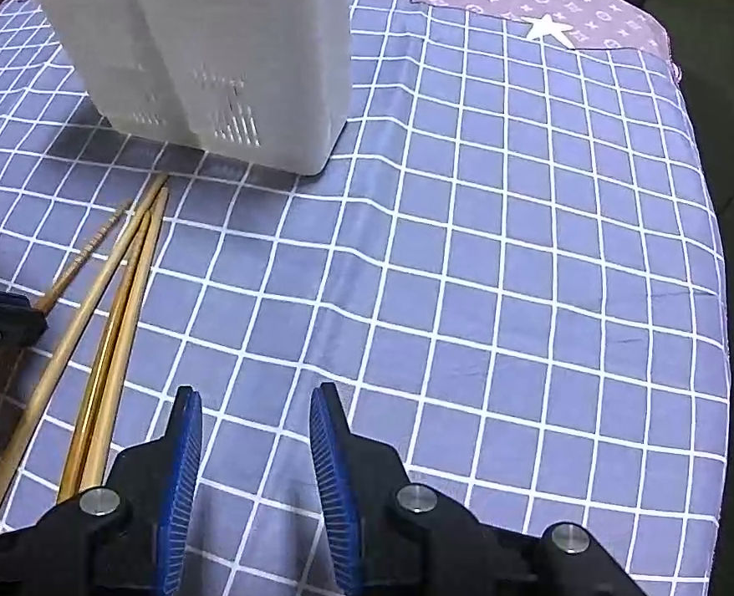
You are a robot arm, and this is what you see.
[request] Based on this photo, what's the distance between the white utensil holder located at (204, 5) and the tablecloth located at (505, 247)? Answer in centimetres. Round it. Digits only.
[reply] 17
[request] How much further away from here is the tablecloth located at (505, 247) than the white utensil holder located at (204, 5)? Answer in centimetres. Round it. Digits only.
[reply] 7
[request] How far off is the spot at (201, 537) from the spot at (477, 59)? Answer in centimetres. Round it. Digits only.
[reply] 30
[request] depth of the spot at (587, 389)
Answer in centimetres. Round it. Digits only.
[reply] 21
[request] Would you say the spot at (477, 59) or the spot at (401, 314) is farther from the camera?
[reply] spot at (477, 59)
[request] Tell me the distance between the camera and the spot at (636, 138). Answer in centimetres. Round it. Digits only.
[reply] 27
